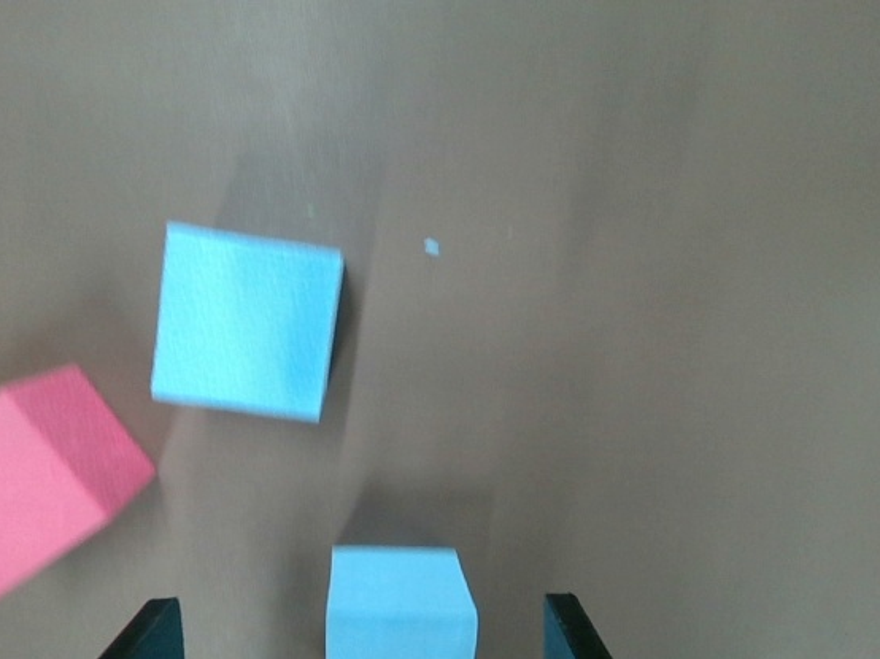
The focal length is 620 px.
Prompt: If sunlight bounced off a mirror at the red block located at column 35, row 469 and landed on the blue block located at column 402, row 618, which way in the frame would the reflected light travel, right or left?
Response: right

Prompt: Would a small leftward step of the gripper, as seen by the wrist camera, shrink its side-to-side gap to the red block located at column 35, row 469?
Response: yes

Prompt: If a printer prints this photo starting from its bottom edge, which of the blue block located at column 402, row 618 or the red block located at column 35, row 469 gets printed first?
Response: the blue block

